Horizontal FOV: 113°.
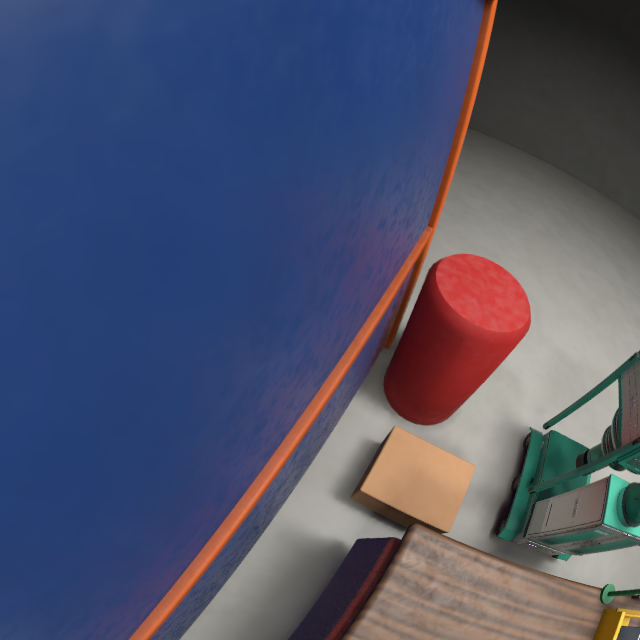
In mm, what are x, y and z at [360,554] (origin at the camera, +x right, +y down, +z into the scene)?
(135, 782, 876)

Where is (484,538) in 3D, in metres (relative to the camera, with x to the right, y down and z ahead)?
(0.873, 1.160, 1.285)

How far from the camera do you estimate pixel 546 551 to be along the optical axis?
1.09m

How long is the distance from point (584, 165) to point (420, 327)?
7.06m

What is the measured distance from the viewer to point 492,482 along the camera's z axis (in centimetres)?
148.5

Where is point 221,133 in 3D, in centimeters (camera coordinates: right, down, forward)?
(-6.2, -11.8, 17.4)

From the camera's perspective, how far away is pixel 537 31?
3389 millimetres

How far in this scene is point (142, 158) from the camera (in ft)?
0.45

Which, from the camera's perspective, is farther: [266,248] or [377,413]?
[377,413]

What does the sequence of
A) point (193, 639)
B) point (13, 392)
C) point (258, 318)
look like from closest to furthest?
1. point (13, 392)
2. point (258, 318)
3. point (193, 639)

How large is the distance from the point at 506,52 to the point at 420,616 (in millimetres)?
7841

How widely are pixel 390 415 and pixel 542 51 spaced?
23.760 feet

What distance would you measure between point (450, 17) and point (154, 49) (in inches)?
25.24

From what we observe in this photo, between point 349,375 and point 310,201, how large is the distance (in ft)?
3.01

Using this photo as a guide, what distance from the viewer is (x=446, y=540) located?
63.9cm

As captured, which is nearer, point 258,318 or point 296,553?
point 258,318

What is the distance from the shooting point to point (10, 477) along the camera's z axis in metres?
0.12

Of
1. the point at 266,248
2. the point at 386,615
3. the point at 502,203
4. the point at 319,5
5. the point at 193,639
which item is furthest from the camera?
the point at 502,203

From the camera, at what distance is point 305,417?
2.471 ft

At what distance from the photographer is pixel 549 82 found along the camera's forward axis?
4.02 meters

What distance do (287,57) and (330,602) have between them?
123.3 centimetres

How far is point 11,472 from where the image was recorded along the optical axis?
11.7cm

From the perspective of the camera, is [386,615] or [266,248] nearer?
[266,248]
